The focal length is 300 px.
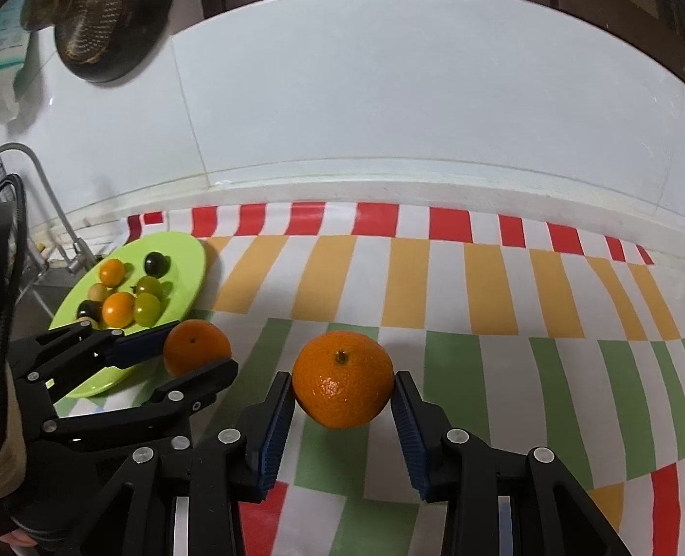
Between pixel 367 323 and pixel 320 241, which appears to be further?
pixel 320 241

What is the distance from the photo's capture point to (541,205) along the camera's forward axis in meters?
0.260

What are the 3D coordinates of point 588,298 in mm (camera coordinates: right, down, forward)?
(218, 13, 200)

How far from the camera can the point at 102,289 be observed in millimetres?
247

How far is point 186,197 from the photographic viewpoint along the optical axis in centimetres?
33.5

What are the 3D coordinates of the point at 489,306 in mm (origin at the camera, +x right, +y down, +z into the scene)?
(112, 20, 208)

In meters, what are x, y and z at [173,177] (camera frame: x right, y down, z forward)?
(-0.221, -0.135, 0.334)

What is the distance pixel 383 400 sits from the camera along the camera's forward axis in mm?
101

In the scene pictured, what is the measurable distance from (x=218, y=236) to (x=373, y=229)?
0.177m

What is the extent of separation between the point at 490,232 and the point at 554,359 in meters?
0.145

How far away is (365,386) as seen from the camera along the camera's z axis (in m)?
0.097

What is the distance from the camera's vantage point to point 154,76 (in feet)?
0.776

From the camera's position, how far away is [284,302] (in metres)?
0.233

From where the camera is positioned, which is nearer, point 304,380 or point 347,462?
point 304,380

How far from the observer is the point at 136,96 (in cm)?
25.3

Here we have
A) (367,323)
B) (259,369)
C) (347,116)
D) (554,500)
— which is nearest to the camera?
(554,500)

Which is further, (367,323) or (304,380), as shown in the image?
(367,323)

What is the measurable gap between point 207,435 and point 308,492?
7.3 cm

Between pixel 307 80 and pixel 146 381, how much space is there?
29.5cm

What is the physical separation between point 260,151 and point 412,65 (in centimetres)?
18.1

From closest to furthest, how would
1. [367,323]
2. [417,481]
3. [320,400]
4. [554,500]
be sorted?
[554,500], [417,481], [320,400], [367,323]

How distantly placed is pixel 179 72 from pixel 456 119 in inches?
11.59

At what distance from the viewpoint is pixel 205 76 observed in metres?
0.241
